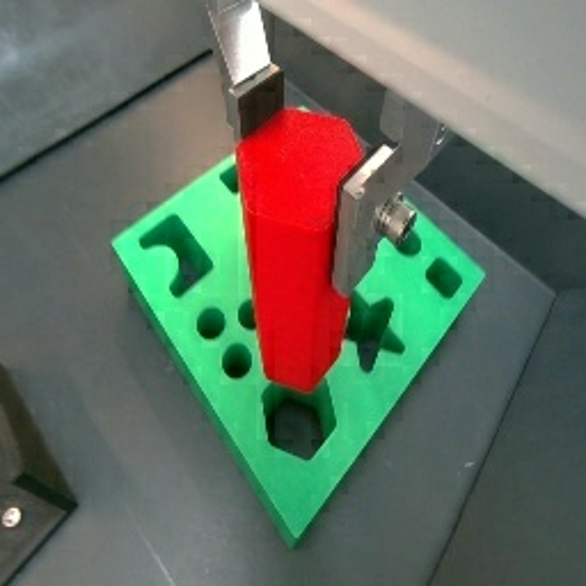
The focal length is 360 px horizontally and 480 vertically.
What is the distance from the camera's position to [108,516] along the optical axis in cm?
25.7

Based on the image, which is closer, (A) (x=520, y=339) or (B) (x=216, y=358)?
(B) (x=216, y=358)

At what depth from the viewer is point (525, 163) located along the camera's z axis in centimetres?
6.6

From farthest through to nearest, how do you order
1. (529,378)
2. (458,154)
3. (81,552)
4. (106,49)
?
(106,49) → (458,154) → (529,378) → (81,552)

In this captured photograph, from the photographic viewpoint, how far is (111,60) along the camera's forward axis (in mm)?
443

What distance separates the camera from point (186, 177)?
407 mm

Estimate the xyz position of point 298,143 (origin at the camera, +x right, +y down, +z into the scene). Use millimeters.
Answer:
(5, -42, 135)

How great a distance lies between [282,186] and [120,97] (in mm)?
418

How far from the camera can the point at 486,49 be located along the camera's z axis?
2.46 inches

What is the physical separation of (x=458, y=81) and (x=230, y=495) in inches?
10.18

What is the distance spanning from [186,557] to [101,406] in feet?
0.38

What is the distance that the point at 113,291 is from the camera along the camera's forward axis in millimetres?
338

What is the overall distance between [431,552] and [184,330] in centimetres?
22.0

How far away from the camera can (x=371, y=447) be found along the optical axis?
289 millimetres

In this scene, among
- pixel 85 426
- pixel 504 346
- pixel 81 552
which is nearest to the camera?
pixel 81 552

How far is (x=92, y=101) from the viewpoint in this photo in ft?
1.42

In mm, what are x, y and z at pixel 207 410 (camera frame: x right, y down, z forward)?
(-62, 69, 277)

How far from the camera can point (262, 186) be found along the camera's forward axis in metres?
0.12

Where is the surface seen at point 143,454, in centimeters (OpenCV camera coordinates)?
(-11.2, 9.5, 27.7)

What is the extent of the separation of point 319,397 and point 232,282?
0.10 metres

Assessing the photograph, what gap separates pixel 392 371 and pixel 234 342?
118 millimetres

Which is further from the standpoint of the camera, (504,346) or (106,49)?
(106,49)

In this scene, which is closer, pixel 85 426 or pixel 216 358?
pixel 216 358
